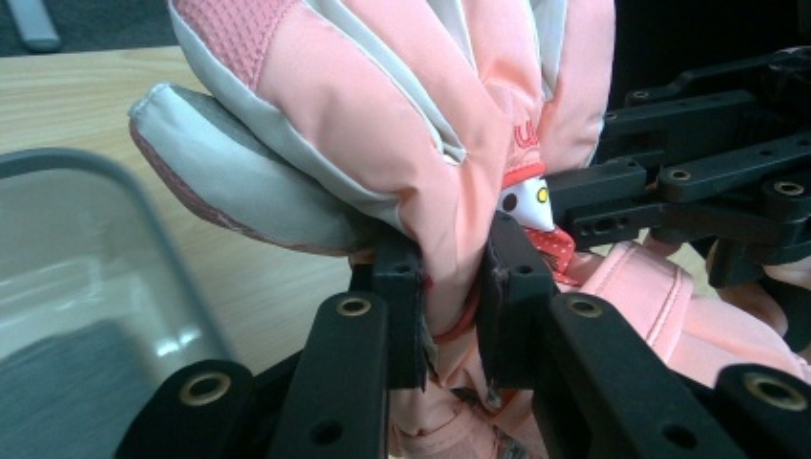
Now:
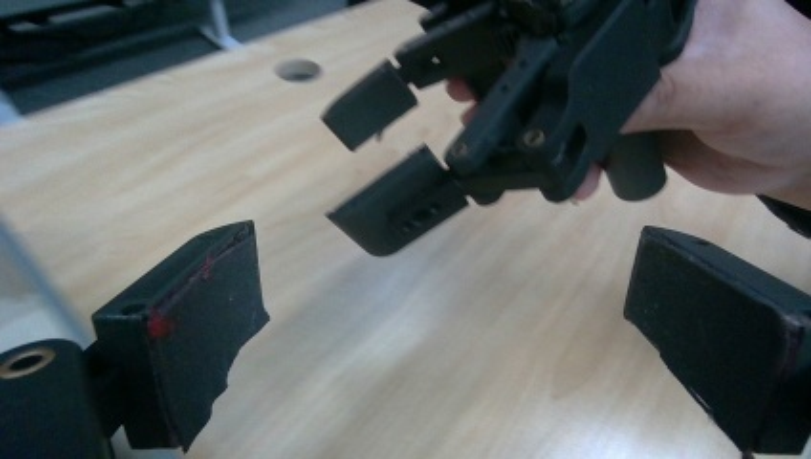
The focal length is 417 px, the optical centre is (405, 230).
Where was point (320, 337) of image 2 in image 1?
hidden
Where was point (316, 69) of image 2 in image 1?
hidden
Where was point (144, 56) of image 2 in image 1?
out of view
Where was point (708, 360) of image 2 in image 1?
on the gripper
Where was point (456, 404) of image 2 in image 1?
out of view
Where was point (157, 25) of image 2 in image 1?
out of view
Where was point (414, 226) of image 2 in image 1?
moved
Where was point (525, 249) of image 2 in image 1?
hidden
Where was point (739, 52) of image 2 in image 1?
out of view
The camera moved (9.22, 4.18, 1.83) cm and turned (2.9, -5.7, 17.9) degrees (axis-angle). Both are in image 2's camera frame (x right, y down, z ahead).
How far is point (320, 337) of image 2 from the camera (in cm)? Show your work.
In image 1: hidden, so can't triangulate
Depth ≈ 26.0 cm
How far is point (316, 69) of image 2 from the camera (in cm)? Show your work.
In image 1: hidden, so can't triangulate
Depth ≈ 46.5 cm
